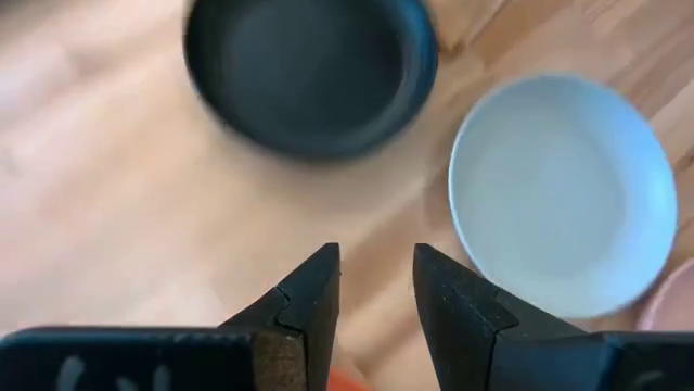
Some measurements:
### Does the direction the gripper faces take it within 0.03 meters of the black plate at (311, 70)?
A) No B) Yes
A) No

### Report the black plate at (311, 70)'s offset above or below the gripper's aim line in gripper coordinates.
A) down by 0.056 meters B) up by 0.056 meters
B) up by 0.056 meters

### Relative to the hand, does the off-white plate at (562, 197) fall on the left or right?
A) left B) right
B) right

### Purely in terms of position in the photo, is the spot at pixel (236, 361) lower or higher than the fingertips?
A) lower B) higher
A) lower

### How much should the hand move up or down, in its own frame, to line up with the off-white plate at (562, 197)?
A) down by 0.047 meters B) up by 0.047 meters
A) down by 0.047 meters

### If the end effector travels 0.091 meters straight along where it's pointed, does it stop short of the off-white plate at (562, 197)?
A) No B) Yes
B) Yes

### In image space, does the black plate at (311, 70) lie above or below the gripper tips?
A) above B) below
A) above

